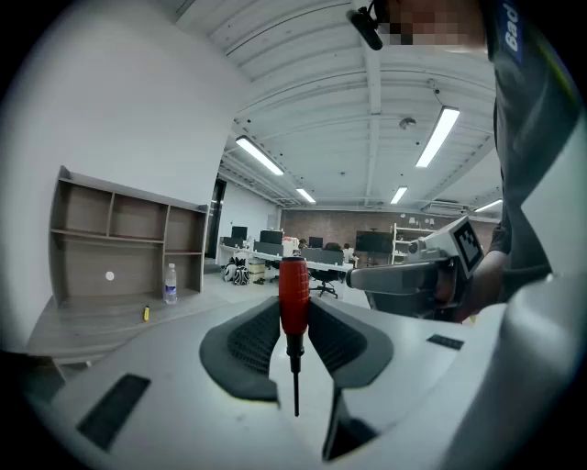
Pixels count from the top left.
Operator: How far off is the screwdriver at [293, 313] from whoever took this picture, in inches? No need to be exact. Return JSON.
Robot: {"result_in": 4}
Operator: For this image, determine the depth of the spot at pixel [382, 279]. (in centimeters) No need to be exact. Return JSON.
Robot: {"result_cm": 13}
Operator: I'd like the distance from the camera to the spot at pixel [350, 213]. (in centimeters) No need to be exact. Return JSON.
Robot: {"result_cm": 479}
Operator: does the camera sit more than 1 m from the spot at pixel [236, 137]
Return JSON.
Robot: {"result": true}
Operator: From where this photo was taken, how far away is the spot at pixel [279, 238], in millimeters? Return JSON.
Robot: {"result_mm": 3012}
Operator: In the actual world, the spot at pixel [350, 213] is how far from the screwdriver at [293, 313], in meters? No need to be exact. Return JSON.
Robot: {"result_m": 5.19}
